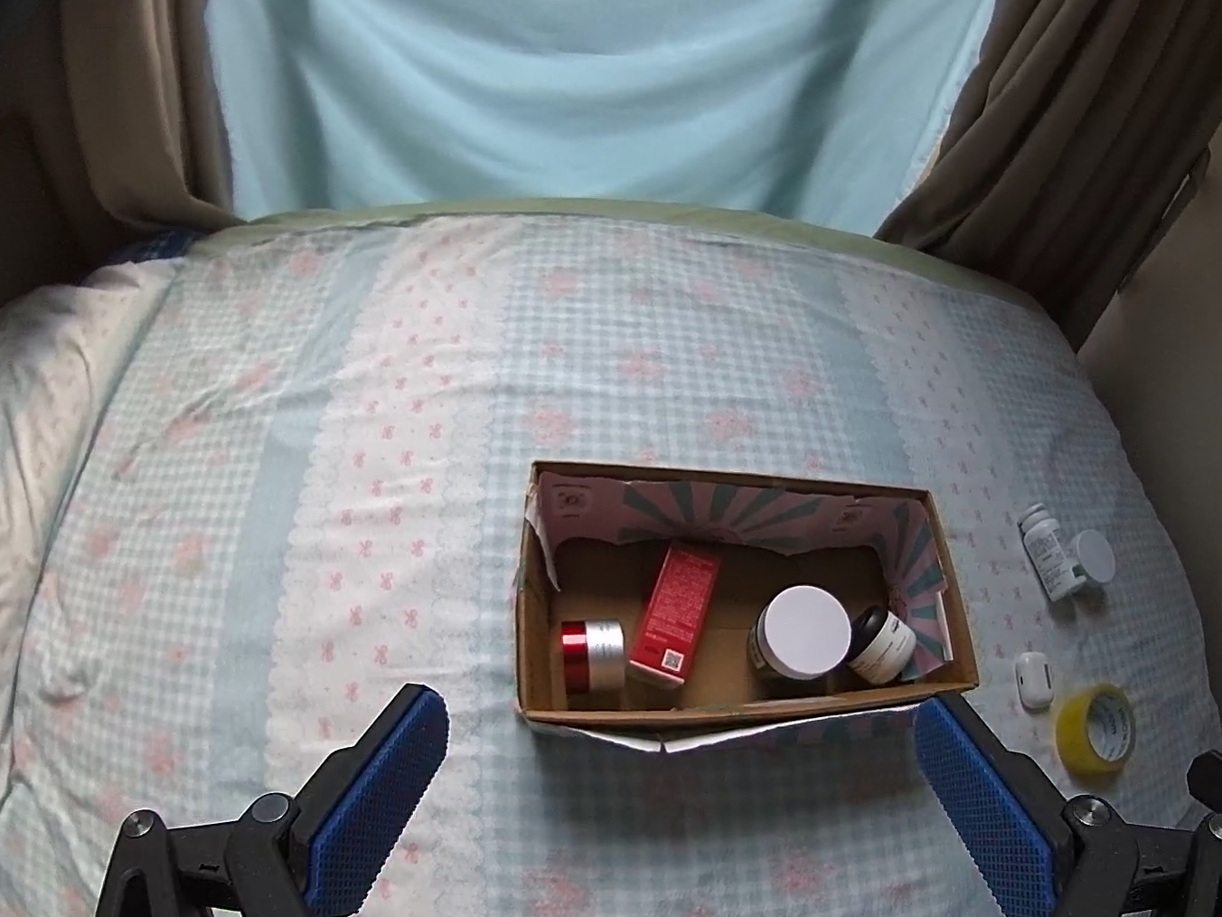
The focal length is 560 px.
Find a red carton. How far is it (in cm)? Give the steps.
Position in the image: (671, 627)
Edges: (646, 606), (702, 625)
Apparent span = sqrt((702 - 646)**2 + (625 - 606)**2) = 59 px
True span ~ 4.3 cm
Depth = focal length * true span / apparent span = 560 * 4.3 / 59 = 40.8 cm
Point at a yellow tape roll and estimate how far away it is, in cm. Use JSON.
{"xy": [1087, 749], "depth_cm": 40.3}
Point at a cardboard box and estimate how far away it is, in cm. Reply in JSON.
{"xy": [600, 529], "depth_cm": 42.9}
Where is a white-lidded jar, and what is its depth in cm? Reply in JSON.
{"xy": [801, 635], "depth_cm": 39.2}
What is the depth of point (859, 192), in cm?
89.3
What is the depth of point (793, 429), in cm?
54.3
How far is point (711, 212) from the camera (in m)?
0.710
